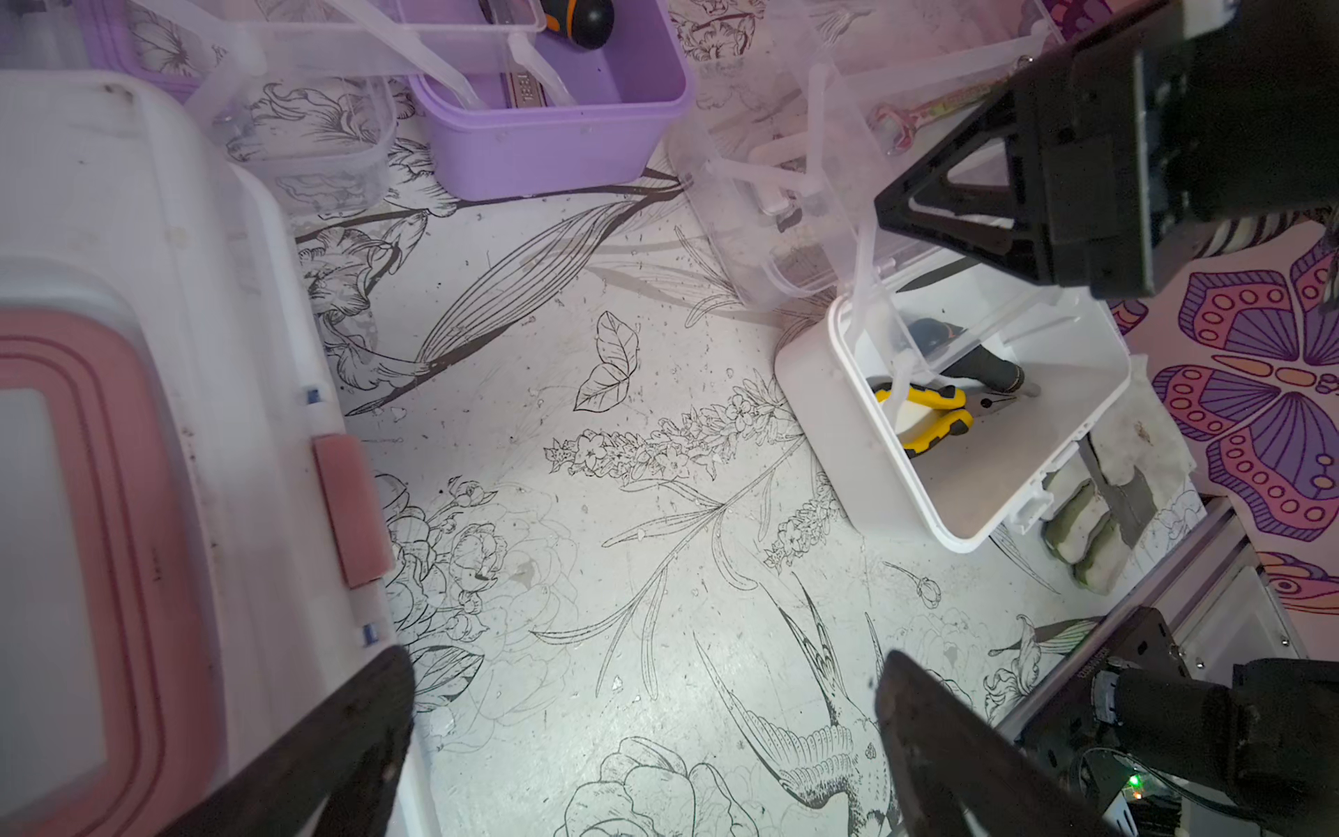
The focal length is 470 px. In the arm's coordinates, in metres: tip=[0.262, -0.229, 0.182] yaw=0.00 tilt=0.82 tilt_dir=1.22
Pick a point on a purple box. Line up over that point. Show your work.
Purple box: at (504, 152)
Spot straight below the gripper: (535, 605)
Gap right in the image ≈ -0.037 m
Gap up in the image ≈ 0.219 m
Image right, in the arm's axes = (cos(yaw), sin(yaw)) = (cos(0.00), sin(0.00)) = (1.000, 0.000)
Image up, in the arm's axes = (-sin(yaw), cos(yaw)) = (0.000, 1.000)
Move = gap right · image right + gap up · image up = -0.037 · (1.000, 0.000) + 0.219 · (0.000, 1.000) = (-0.037, 0.219) m
Target = tip + move = (0.262, -0.229) + (-0.037, 0.219) = (0.225, -0.010) m
Length of the move = √((-0.037)² + 0.219²) = 0.222 m
Lined up to begin with (within 0.02 m)? 0.222 ≥ 0.02, so no
